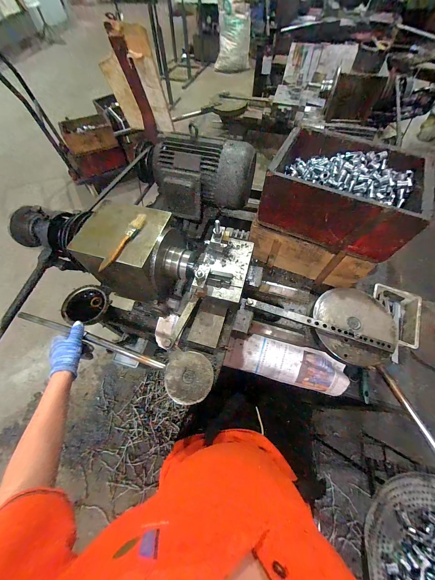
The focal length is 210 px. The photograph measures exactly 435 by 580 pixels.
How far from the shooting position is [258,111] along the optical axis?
1.09 m

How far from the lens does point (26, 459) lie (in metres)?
0.33

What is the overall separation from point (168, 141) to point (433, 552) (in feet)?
3.93

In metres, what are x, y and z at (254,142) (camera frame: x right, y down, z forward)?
(0.209, -0.831, 1.189)

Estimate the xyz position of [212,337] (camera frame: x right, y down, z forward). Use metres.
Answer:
(-0.012, 0.106, 0.475)

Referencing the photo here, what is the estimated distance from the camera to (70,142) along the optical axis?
1.68 meters

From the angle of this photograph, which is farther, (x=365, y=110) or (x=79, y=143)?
(x=79, y=143)

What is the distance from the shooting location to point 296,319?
0.50 meters

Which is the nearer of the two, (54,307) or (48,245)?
(48,245)

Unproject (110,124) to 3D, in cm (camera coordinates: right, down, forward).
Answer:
(-91.9, -141.4, 180.1)

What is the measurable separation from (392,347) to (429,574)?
0.48 m

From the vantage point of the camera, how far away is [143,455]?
1059mm

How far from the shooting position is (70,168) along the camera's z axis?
1.77 metres

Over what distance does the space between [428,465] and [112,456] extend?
1267 millimetres

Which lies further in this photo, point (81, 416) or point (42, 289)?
point (81, 416)

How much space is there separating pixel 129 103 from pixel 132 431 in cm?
147.0

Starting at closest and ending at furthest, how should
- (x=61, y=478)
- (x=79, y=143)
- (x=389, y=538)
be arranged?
(x=389, y=538) → (x=61, y=478) → (x=79, y=143)

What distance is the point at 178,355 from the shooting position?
0.45 metres

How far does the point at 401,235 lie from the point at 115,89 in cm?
98.1

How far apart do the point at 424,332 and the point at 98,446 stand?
210.5 cm

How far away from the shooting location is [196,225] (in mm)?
720

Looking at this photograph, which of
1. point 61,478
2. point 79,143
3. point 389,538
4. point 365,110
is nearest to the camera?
point 389,538

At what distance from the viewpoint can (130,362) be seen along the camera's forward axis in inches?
25.92
